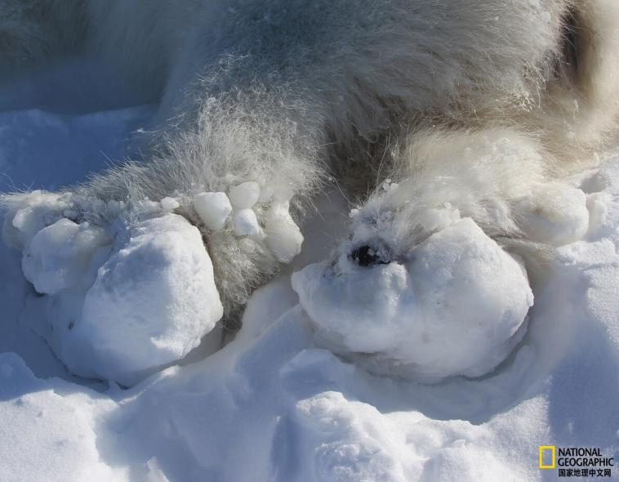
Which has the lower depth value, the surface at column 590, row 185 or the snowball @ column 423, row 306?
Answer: the snowball @ column 423, row 306
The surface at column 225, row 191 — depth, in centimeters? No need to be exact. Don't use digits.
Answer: fifty-six centimetres
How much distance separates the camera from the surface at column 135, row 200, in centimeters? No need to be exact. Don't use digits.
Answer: fifty-five centimetres
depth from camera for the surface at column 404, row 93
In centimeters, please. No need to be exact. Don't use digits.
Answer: fifty-nine centimetres
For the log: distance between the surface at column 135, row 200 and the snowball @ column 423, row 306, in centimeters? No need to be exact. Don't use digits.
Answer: seventeen centimetres
